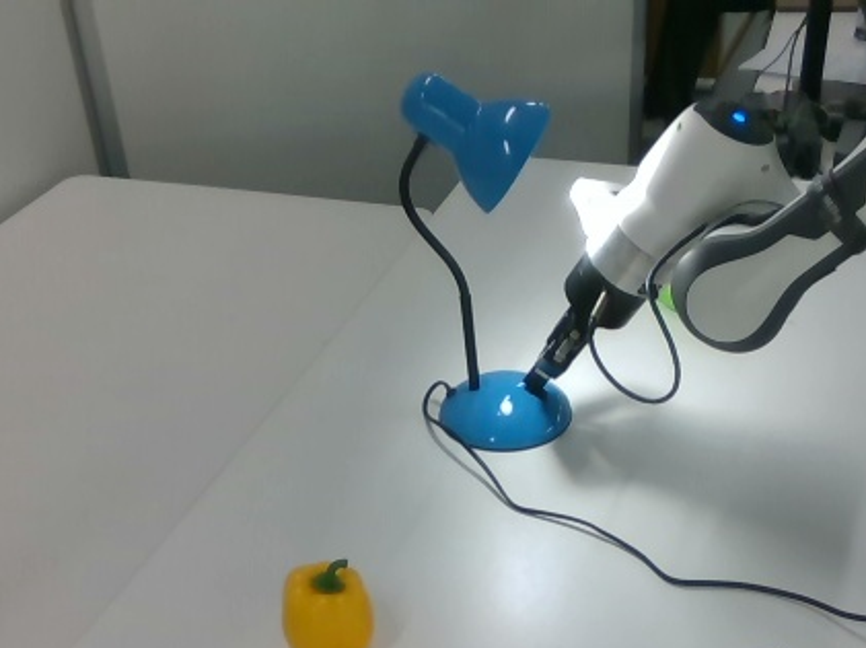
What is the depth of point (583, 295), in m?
1.181
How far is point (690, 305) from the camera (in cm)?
103.5
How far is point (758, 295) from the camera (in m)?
1.005
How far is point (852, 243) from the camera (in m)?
0.968
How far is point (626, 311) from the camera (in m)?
1.183
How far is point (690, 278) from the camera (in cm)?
102.9
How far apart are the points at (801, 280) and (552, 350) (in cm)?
28.2
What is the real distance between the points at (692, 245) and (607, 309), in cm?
10.2
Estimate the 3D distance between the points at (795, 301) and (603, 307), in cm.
21.7
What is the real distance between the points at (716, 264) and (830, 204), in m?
0.100
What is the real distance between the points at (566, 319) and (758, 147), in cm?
26.0
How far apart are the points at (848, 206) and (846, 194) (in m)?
0.009
